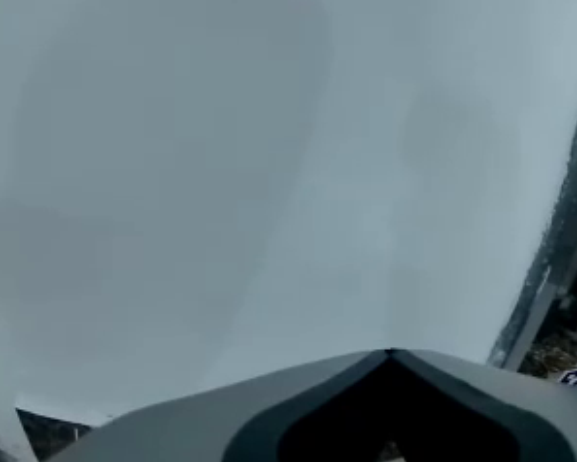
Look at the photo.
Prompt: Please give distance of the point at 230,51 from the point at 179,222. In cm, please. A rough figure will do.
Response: about 12 cm

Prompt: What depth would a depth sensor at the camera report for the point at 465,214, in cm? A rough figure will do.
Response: about 26 cm

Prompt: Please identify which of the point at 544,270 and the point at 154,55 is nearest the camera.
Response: the point at 154,55

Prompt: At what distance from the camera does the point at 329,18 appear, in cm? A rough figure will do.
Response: about 18 cm

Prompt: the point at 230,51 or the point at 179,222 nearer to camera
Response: the point at 230,51

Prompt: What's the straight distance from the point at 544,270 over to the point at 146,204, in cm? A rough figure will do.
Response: about 46 cm

